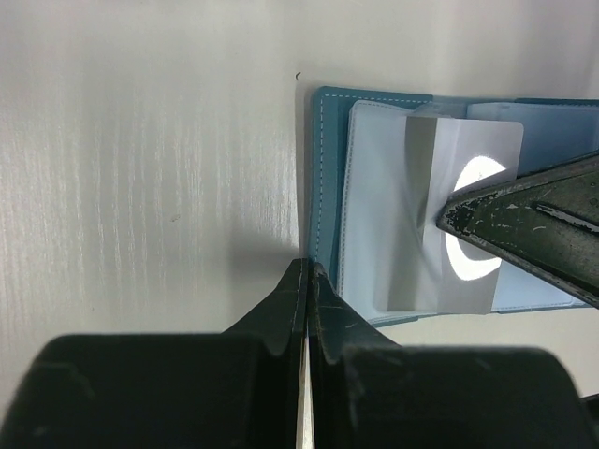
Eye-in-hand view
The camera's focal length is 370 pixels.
As the crow flies, the spot at pixel (241, 154) to the card holder seen at (327, 168) is 34mm.
As the crow flies, the spot at pixel (109, 110) to the spot at pixel (89, 52) is 18mm.
As the crow flies, the spot at pixel (316, 156) to the spot at pixel (295, 413) is 99mm.
As the crow flies, the spot at pixel (400, 296) to the spot at pixel (203, 134) is 107mm.
Looking at the card holder seen at (327, 168) and the spot at pixel (109, 110), the camera sits closer to the spot at pixel (109, 110).
The depth of the spot at pixel (295, 413) is 65mm.
The spot at pixel (89, 52) sits 112mm from the camera.
The spot at pixel (203, 134) lies at roughly 129mm from the camera.
